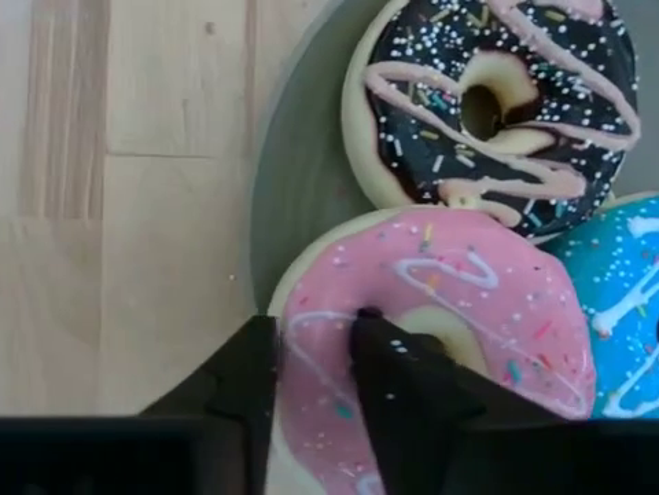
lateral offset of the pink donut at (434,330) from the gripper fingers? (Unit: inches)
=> right by 1.0
